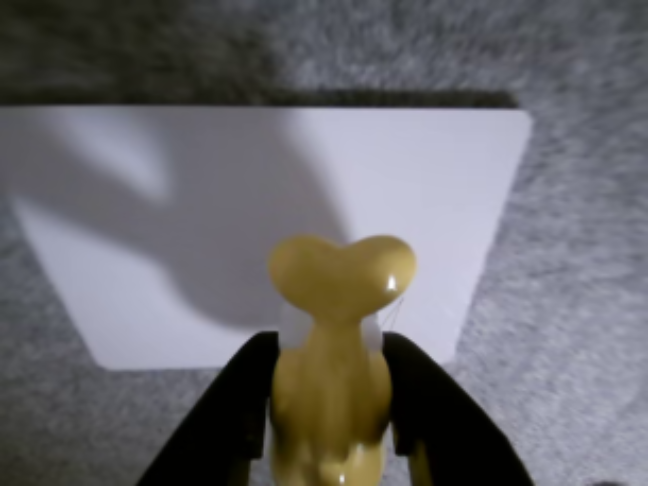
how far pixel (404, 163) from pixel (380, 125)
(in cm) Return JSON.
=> {"estimate_cm": 2.1}
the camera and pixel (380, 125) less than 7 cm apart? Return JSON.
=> {"estimate": false}
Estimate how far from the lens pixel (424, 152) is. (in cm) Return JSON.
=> {"estimate_cm": 11.4}
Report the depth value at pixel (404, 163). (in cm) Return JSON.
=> {"estimate_cm": 11.6}
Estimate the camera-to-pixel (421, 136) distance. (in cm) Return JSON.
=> {"estimate_cm": 11.1}
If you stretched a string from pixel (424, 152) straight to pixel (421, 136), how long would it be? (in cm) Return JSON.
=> {"estimate_cm": 0.7}
